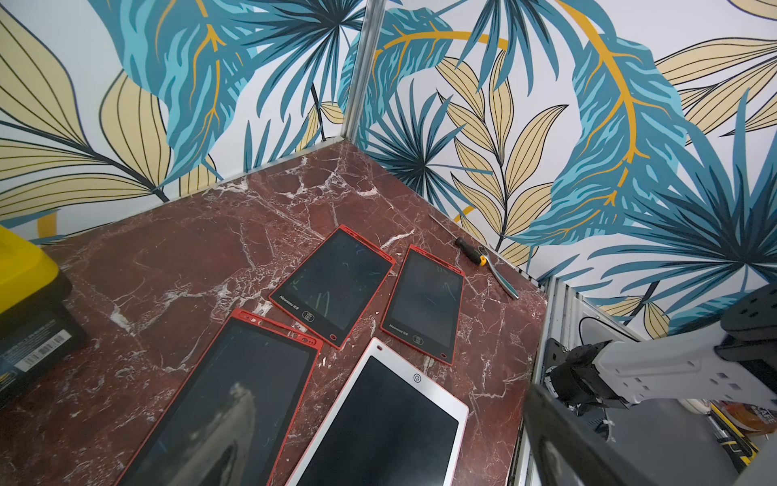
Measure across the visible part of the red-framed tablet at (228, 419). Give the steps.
Real size: about 14.5 cm
Edge pixels: (180, 387), (278, 453)
Size in pixels = sqrt((278 - 180)^2 + (453 - 387)^2) = 118 px
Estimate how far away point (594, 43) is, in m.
0.50
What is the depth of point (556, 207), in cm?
66.5
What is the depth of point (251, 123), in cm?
58.2
